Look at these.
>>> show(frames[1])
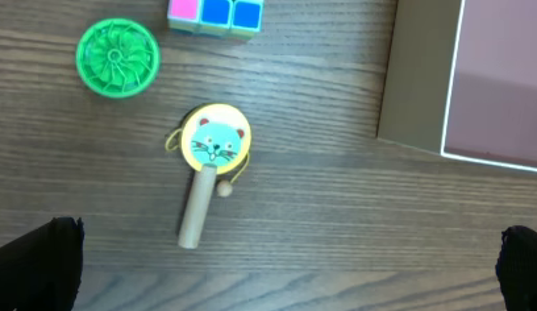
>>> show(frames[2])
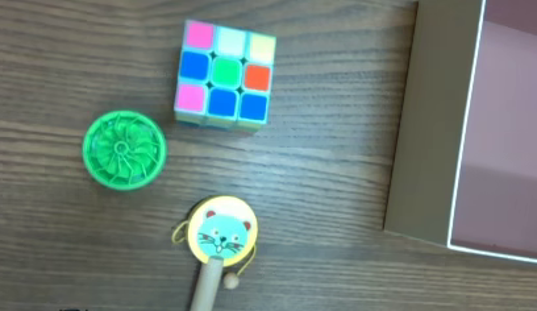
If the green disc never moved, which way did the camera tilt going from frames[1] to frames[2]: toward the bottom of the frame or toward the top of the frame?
toward the top of the frame
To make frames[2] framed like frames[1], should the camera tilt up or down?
down
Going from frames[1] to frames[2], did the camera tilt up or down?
up
